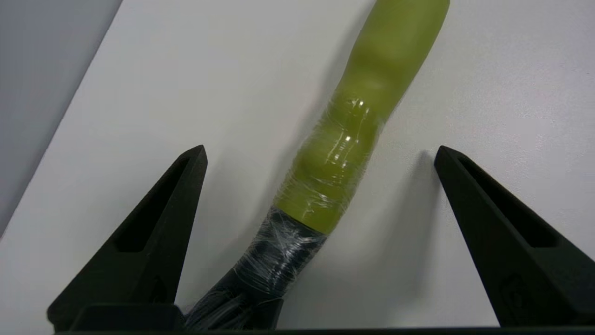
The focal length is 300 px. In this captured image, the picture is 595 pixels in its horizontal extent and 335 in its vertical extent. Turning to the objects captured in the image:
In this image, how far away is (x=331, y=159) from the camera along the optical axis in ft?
0.376

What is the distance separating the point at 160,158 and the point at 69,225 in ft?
0.225

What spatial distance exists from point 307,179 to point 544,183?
105 mm

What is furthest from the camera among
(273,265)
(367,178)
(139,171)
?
(139,171)

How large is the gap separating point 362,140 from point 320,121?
0.020m

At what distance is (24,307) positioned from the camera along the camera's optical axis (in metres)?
0.173

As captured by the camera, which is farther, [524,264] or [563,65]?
[563,65]

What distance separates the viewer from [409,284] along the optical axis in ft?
0.454

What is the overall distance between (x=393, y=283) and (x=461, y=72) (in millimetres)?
102

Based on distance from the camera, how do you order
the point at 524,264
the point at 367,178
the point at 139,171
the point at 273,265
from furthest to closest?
the point at 139,171, the point at 367,178, the point at 273,265, the point at 524,264

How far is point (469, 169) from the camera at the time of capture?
0.105m

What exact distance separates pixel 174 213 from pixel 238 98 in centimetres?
8.5

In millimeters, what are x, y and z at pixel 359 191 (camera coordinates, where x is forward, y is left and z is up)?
(144, -27, -10)

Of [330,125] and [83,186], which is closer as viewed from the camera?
[330,125]

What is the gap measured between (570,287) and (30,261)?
0.244 meters

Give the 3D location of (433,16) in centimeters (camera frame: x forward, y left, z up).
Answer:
(11.8, -5.2, 6.2)

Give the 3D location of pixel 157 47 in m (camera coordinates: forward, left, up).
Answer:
(0.164, 0.080, 0.068)

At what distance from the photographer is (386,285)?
14.0 centimetres

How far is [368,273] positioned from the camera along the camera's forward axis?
0.142 meters

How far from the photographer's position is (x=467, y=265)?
0.441ft

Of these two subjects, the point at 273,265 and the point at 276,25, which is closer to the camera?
the point at 273,265

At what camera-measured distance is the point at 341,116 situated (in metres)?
0.118

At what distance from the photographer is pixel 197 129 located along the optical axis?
159 millimetres
